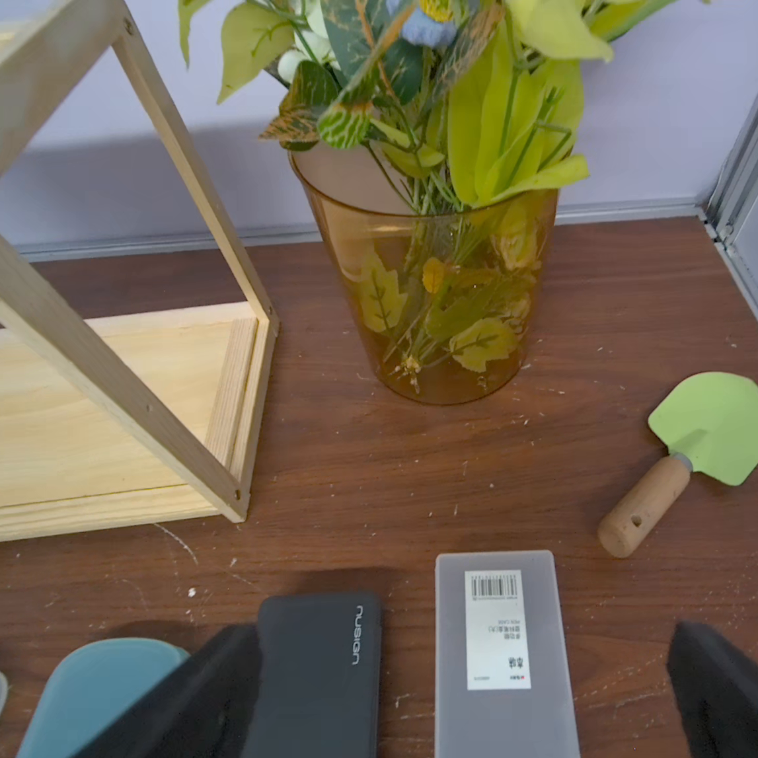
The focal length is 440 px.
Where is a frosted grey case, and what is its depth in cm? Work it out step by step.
Location: (508, 747)
Edges: (436, 671), (568, 671)
Apparent size = 568 − 436 = 132 px
True size ≈ 7.0 cm
Distance from the camera = focal length × true size ÷ apparent size = 440 × 7.0 ÷ 132 = 23.3 cm
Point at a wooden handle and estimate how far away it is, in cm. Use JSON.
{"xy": [632, 519], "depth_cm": 27.6}
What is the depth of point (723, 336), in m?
0.395
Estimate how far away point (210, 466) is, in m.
0.274
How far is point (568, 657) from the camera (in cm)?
25.8
